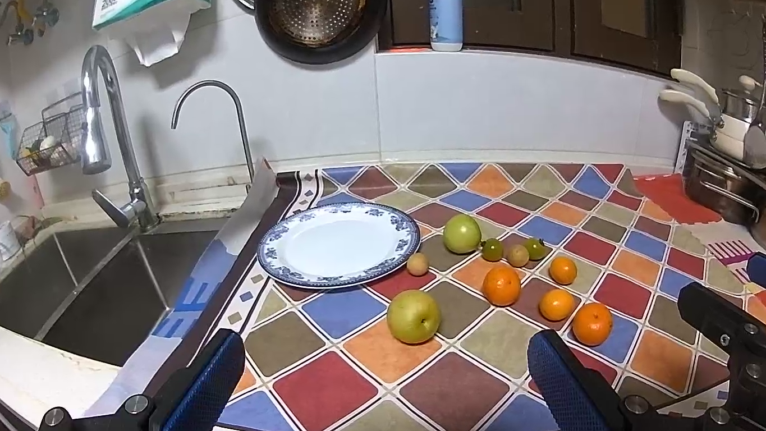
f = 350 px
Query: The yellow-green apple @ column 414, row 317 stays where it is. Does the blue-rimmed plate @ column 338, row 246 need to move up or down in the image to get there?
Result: down
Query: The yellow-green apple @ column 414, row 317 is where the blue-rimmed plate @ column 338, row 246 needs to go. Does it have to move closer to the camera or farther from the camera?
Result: closer
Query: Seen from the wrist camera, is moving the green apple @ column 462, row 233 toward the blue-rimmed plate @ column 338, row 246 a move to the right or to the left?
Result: left
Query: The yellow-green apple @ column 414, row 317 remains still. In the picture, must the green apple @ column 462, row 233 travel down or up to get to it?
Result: down
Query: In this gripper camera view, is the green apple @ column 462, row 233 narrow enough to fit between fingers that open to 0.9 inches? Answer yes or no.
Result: no
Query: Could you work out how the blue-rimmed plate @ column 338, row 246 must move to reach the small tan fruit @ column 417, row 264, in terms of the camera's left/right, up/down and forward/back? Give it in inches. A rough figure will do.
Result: 4 inches to the right; 1 inch down; 3 inches back
